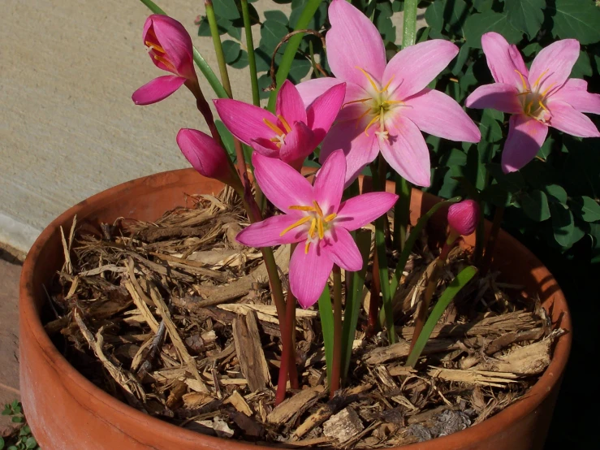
How wide is the green leaf @ x=354, y=300 from the gripper's point of view?
=> roughly 0.8 cm
Depth check: which is nearer the camera, the terracotta pot @ x=133, y=429 or the green plant stalk @ x=382, y=256?
=> Going with the terracotta pot.
Estimate the pink lily flower @ x=312, y=221's real width, not how big it looks in the image.
=> My estimate is 7.3 cm.
Could you tell me whether the flower petal @ x=441, y=116 would fit into a gap 0.85 cm wide? True or false?
=> False.
length the terracotta pot @ x=133, y=429 please
=> Probably 27.8 cm.
How broad is the green plant stalk @ x=382, y=256?
=> I'd estimate 0.5 cm.
The flower petal @ x=441, y=116 is how far from the green plant stalk @ x=382, y=256?
=> It comes to 12.1 cm.
